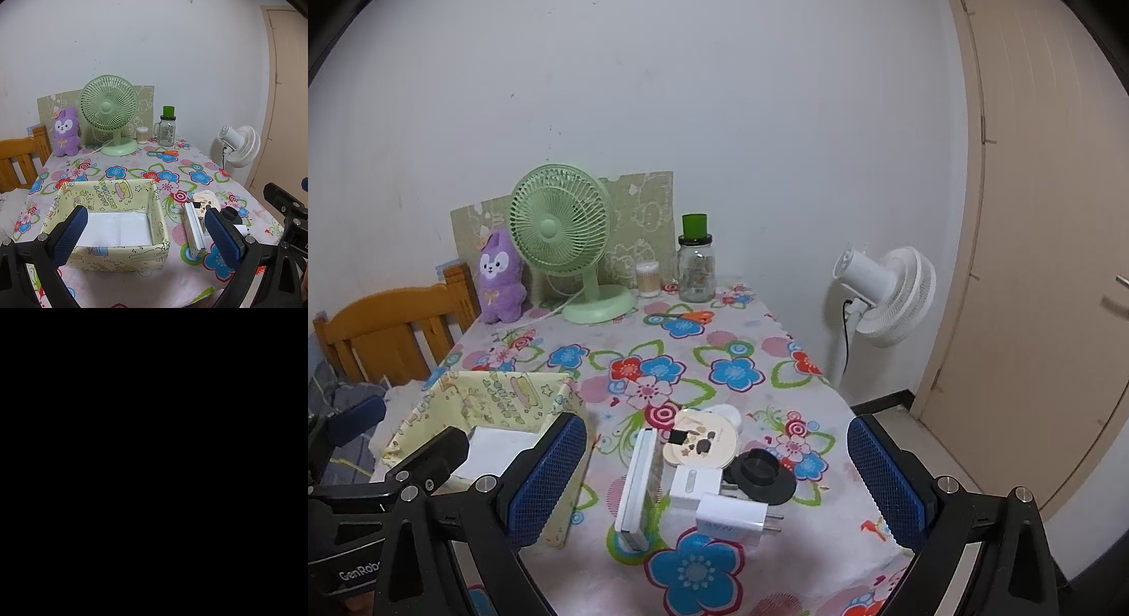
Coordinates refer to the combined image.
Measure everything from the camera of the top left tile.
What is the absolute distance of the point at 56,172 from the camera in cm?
45.8

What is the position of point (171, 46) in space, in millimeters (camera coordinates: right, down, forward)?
(103, -564, 609)

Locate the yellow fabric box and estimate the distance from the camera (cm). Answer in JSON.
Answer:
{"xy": [119, 258], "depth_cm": 15.5}

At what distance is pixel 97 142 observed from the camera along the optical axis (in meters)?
0.71

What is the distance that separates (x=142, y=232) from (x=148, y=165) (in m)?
0.29

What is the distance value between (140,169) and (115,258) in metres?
0.35

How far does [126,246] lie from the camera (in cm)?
15.5

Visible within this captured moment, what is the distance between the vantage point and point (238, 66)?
2.486 ft

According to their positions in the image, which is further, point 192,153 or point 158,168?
point 192,153

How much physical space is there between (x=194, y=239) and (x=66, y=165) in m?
0.53

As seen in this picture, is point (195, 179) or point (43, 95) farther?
point (43, 95)

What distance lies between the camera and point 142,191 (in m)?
0.29

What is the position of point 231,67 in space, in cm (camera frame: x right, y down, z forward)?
(52.5, -58.9, 75.0)

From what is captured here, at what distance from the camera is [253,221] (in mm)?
289

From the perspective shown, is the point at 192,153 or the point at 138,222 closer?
the point at 138,222

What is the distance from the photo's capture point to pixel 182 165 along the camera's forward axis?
21.34 inches

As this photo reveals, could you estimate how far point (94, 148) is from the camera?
2.147ft

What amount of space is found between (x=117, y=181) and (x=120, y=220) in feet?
0.30
